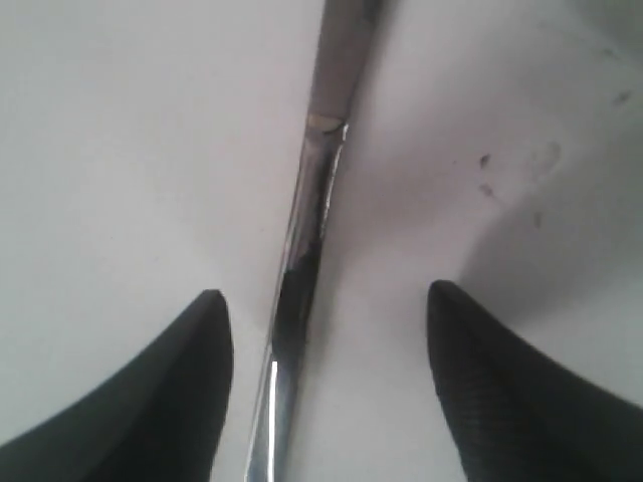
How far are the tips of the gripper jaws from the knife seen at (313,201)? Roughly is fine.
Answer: Roughly 2 inches.
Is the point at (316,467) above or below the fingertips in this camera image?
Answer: Below.
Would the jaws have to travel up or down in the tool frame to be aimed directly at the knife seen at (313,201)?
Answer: Up.
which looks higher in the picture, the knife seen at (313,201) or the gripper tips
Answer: The knife seen at (313,201).
